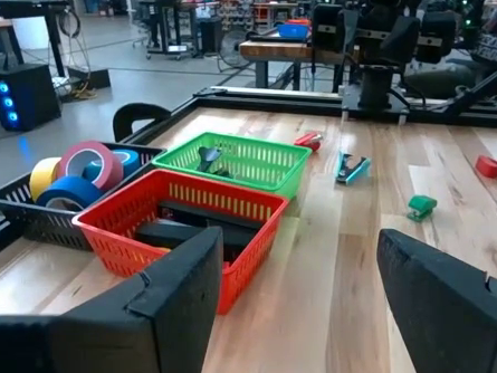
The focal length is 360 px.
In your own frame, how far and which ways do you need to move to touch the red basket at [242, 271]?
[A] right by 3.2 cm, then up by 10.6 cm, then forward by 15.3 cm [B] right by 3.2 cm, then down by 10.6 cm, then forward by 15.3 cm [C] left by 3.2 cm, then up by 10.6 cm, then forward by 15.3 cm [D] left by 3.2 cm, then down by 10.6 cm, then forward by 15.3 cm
D

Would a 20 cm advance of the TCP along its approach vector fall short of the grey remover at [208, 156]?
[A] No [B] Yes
B

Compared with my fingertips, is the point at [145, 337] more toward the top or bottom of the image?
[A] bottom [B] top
A

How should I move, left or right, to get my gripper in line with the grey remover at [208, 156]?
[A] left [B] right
A

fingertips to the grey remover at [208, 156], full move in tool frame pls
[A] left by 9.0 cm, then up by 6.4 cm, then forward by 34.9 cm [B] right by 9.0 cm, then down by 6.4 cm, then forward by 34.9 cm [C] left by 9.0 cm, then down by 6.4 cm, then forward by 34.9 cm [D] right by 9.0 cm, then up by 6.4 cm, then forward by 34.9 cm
C

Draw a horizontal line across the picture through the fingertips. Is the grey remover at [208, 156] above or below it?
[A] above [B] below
A

